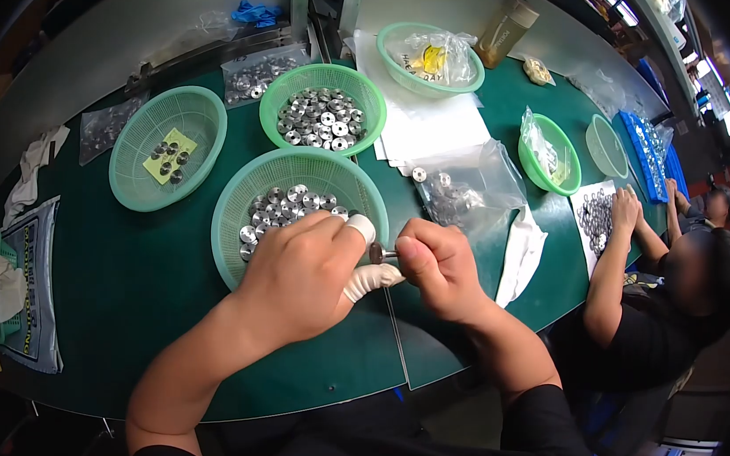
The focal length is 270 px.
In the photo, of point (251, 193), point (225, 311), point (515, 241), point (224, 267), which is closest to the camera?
point (225, 311)

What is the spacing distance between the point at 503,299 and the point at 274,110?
0.432 meters

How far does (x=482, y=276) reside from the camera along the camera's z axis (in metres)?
0.371

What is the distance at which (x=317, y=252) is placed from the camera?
0.176 meters

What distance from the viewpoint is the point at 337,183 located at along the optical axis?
1.102 ft

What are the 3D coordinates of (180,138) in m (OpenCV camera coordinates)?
(-0.282, -0.142, 0.328)

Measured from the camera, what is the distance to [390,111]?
0.402 metres

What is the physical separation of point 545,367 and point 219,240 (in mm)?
434

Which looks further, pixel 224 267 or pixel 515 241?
pixel 515 241

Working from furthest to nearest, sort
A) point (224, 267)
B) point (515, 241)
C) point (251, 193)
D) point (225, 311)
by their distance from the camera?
point (515, 241)
point (251, 193)
point (224, 267)
point (225, 311)

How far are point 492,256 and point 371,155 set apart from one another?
0.777ft

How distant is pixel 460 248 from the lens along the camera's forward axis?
22.5 centimetres

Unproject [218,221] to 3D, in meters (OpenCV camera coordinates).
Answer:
(-0.156, -0.009, 0.260)

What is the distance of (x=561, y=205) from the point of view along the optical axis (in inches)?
17.48

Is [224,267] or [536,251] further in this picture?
[536,251]

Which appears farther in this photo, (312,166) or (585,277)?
(585,277)

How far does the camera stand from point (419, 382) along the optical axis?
0.317m

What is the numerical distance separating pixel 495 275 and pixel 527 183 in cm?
20.5

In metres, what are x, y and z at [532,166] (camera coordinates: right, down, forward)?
(0.286, -0.108, 0.390)

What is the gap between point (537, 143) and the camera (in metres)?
0.382

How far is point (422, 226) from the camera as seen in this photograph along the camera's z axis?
231 mm

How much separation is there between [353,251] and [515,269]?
320 mm

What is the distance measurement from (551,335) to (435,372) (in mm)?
427
